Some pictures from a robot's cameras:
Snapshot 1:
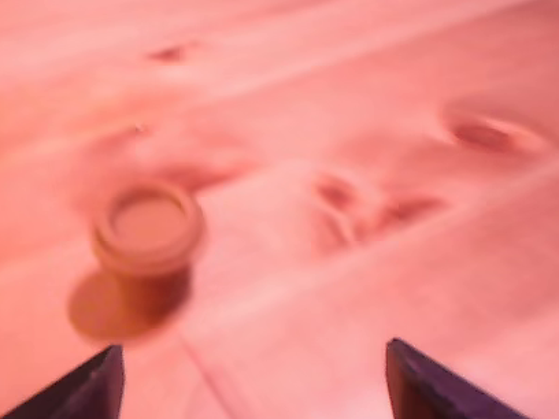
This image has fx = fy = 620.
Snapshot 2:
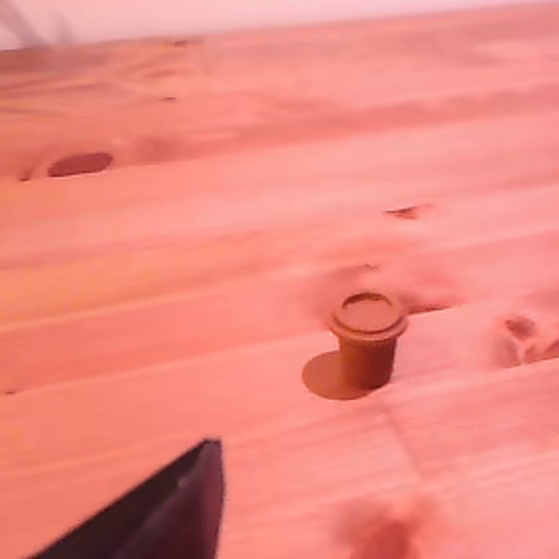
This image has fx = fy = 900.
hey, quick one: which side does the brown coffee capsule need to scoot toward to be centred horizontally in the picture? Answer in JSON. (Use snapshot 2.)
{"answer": "left"}
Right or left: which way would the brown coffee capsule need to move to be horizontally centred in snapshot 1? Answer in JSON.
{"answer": "right"}
